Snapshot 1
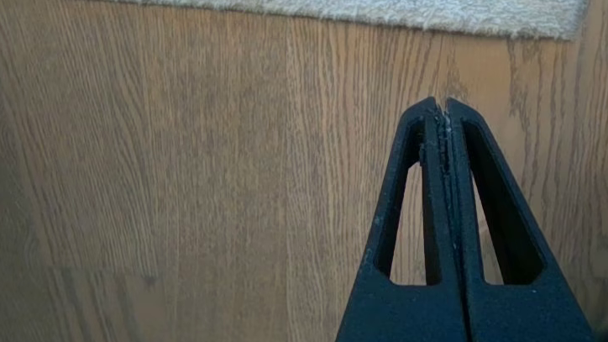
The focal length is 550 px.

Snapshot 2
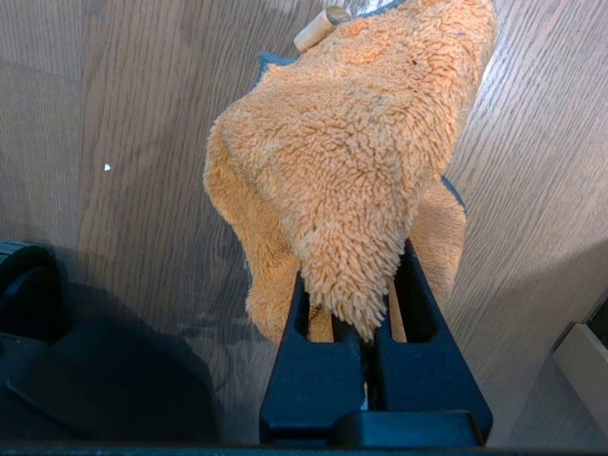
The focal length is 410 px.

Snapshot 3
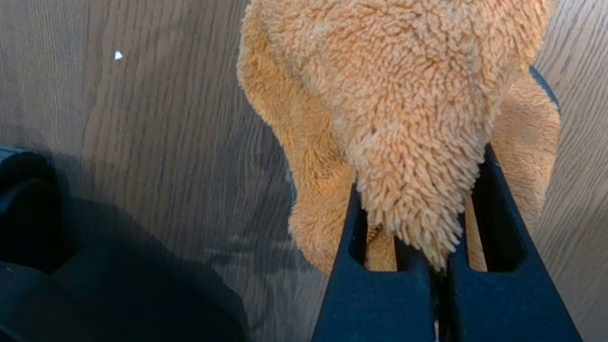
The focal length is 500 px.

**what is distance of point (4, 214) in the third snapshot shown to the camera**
448 millimetres.

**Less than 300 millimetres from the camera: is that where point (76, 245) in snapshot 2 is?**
No.

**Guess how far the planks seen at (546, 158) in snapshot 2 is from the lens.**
415 millimetres.

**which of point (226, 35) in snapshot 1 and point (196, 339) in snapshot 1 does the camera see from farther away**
Point (196, 339) in snapshot 1.

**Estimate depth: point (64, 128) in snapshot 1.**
540 millimetres.

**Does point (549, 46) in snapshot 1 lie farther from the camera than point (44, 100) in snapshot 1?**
No.

